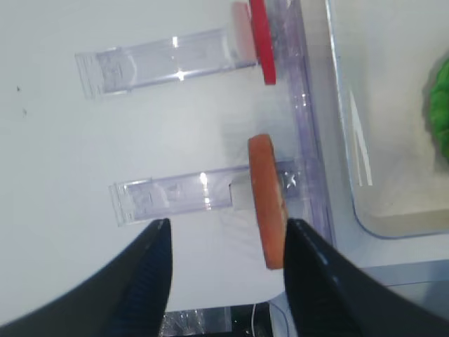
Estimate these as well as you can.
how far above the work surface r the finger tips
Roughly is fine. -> ~17cm
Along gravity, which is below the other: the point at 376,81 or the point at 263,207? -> The point at 376,81
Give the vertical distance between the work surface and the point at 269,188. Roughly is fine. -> ~10cm
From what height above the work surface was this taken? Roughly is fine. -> ~29cm
